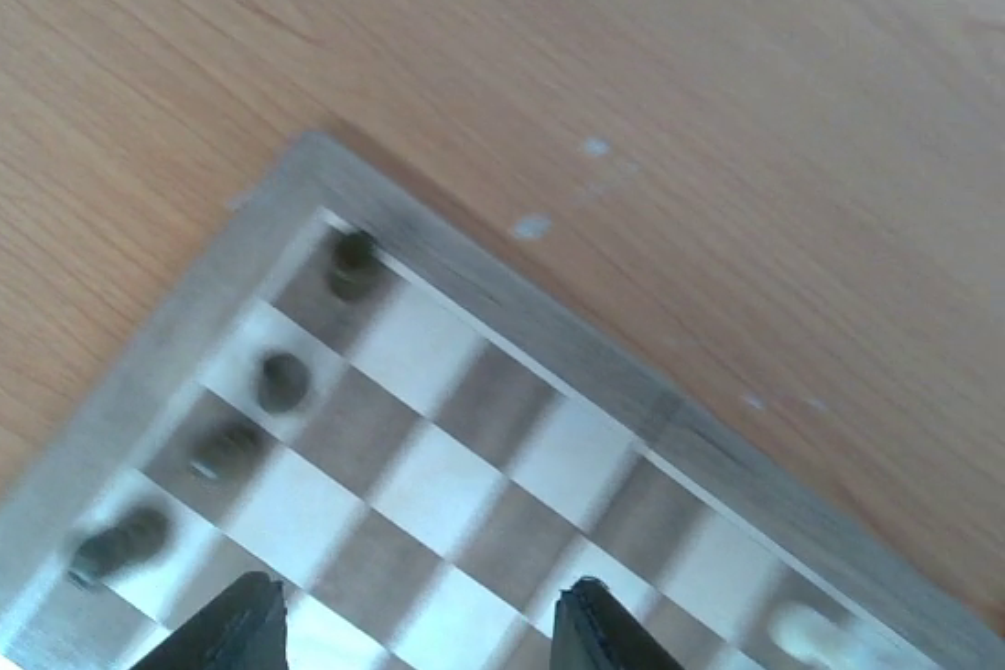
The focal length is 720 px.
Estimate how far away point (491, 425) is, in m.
0.22
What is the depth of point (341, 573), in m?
0.21
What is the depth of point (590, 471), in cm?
21.9
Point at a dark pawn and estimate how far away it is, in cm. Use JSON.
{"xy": [136, 539], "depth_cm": 18.4}
